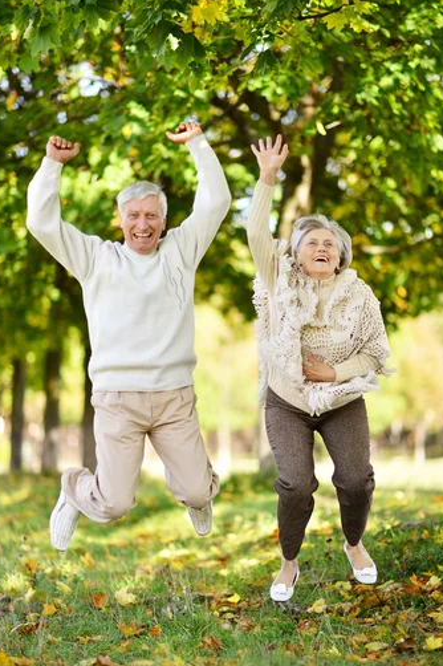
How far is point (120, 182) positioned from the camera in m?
9.96

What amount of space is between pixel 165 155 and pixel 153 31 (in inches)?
171

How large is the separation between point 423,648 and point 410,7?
5148 millimetres

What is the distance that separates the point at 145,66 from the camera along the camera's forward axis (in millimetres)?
7526

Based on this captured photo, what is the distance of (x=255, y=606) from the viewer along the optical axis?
556 centimetres

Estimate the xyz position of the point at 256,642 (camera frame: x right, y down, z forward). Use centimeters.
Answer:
(18, 159, 466)

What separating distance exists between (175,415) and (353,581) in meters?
1.66

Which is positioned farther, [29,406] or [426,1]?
[29,406]

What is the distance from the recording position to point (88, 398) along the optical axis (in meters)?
15.2

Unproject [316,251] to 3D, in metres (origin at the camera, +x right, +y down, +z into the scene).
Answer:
(0.54, -0.47, 5.23)

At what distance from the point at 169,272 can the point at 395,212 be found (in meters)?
8.03

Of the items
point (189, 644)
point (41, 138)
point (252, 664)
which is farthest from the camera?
point (41, 138)

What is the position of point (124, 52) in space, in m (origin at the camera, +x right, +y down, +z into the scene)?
(-0.95, -2.73, 8.88)

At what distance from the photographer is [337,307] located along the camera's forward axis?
5.24m

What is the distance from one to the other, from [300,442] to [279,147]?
5.51 feet

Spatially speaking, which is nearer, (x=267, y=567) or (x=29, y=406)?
(x=267, y=567)

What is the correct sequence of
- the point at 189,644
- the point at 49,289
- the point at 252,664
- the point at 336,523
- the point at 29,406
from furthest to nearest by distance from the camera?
the point at 29,406 > the point at 49,289 > the point at 336,523 > the point at 189,644 > the point at 252,664

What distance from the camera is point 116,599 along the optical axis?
583 centimetres

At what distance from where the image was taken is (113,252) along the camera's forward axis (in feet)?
17.5

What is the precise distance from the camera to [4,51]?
609 cm

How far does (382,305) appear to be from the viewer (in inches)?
513

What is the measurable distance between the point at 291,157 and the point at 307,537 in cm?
558
